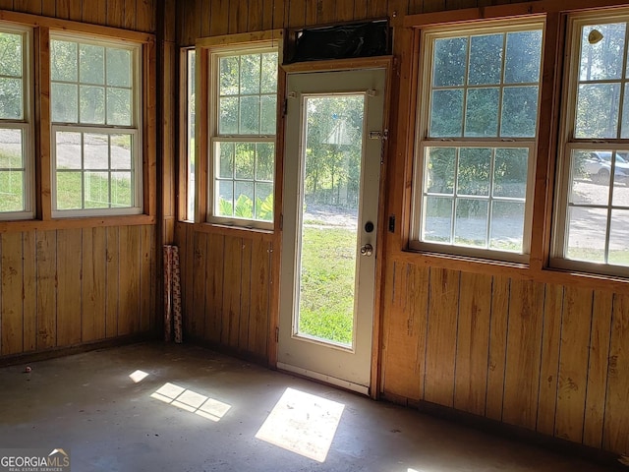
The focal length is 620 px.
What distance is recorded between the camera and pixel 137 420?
351cm

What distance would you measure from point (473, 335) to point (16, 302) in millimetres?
3107

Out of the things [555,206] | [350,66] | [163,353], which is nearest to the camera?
[555,206]

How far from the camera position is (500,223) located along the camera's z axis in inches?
137

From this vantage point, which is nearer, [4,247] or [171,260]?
[4,247]

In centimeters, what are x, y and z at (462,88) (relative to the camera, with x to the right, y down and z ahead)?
(84, -84, 355)

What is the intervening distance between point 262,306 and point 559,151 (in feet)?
7.56

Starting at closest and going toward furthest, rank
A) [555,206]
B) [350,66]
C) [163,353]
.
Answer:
[555,206] → [350,66] → [163,353]

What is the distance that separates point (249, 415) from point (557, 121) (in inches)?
92.6

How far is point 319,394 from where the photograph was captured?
400 centimetres

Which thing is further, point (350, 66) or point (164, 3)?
point (164, 3)

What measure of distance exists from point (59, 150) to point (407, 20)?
2602 mm

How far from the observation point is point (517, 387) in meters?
3.44

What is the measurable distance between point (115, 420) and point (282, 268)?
1.49 metres

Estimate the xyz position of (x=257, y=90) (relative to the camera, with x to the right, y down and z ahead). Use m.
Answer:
(-0.41, -1.04, 4.50)

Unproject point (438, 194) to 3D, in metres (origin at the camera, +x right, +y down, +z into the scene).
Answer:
(0.74, -0.25, 3.69)

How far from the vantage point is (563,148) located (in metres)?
3.24

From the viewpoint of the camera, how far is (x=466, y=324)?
11.7 feet

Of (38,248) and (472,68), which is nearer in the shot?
(472,68)

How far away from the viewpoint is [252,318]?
4.63 metres

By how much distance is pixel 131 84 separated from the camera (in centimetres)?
487

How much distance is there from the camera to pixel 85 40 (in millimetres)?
4555

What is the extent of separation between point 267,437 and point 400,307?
1.12m
